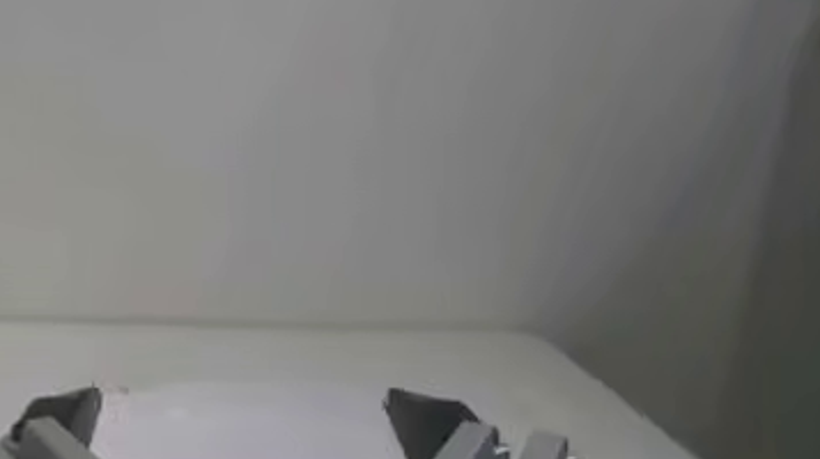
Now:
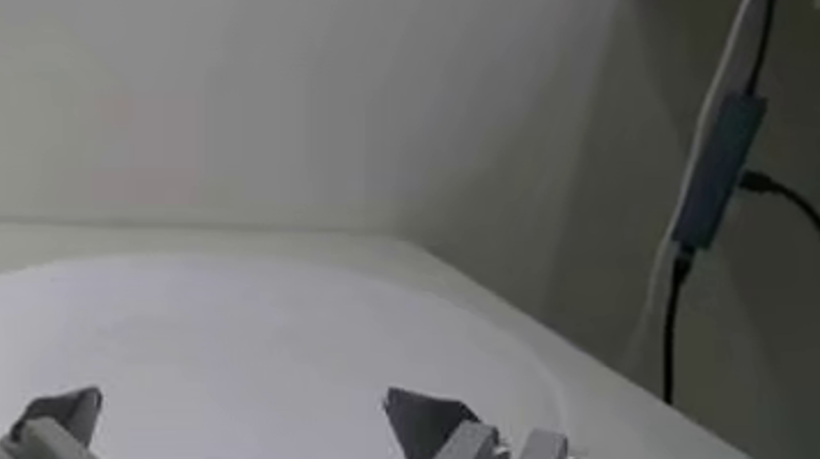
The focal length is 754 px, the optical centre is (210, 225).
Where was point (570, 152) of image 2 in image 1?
[747, 231]
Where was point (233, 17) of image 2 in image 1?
[328, 95]
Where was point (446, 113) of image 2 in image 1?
[585, 191]
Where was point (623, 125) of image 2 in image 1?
[817, 196]
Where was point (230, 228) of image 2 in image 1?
[332, 326]
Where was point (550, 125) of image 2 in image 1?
[718, 200]
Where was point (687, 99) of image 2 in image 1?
out of view
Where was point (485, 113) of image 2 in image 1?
[634, 189]
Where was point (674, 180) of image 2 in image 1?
out of view
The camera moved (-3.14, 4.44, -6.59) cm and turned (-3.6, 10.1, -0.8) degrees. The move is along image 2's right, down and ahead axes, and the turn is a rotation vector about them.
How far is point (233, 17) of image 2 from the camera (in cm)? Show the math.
Match in image 1: (328, 95)
Lens distortion: small
Corrected for the turn = (328, 95) rotated by (3.6, -10.1, 0.8) degrees = (197, 48)
Parallax in x = 197 - 233 = -36 px
Pixels from centre = 197 - 210 = -13 px
Depth = (focal length * move right - pixels from centre * move ahead) / parallax = (754 * (-3.14) - (-13) * (-6.59)) / (-36) = (-2367.56 - 85.67) / (-36) = -2453.23 / (-36) = 68.1 cm
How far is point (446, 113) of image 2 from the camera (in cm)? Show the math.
Match in image 1: (585, 191)
Lens distortion: small
Corrected for the turn = (585, 191) rotated by (3.6, -10.1, 0.8) degrees = (433, 151)
Parallax in y = 151 - 113 = 38 px
Pixels from centre = 151 - 225 = -74 px
Depth = (focal length * move down - pixels from centre * move ahead) / parallax = (754 * 4.44 - (-74) * (-6.59)) / 38 = (3347.76 - 487.66) / 38 = 2860.1 / 38 = 75.3 cm
